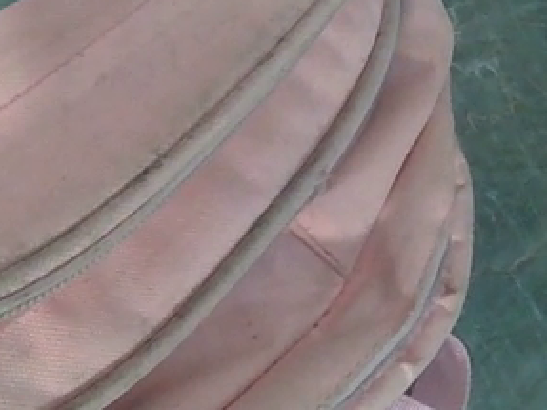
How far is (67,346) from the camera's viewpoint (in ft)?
0.507

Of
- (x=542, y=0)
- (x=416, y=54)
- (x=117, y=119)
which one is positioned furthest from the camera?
(x=542, y=0)

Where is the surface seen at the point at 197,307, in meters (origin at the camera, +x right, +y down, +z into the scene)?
(-0.017, 0.024, 0.171)

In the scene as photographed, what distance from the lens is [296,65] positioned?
0.195 m

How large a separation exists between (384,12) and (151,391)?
0.135 metres

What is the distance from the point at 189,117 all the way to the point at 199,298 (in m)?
0.041

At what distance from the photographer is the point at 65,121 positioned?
15.2cm

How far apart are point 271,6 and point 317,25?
0.050 feet

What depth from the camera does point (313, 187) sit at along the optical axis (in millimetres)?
196

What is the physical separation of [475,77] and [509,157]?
0.042 metres

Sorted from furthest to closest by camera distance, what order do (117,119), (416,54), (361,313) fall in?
1. (416,54)
2. (361,313)
3. (117,119)

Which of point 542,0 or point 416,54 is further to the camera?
point 542,0

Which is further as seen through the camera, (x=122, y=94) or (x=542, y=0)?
(x=542, y=0)

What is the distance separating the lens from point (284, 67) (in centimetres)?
18.8

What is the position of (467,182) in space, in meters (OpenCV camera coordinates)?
(0.064, -0.007, 0.245)

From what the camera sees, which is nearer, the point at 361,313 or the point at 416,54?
the point at 361,313

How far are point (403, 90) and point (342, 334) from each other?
0.275ft

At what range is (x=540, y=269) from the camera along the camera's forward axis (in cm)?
33.2

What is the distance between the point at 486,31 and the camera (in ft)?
1.238

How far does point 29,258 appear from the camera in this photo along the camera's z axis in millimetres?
145

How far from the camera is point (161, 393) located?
168mm

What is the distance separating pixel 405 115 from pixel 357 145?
0.025 metres

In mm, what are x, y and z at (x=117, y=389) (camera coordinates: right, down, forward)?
(-33, 40, 159)
